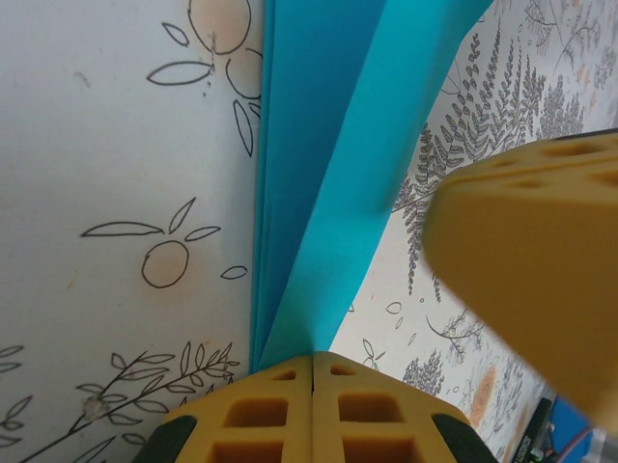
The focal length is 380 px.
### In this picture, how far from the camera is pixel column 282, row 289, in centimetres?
8.3

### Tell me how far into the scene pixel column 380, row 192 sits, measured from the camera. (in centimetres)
9.9

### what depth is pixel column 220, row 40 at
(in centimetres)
6.3

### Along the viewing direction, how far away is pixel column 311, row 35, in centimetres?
7.4

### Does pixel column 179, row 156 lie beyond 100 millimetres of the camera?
No

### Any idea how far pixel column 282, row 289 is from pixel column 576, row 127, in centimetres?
31.6

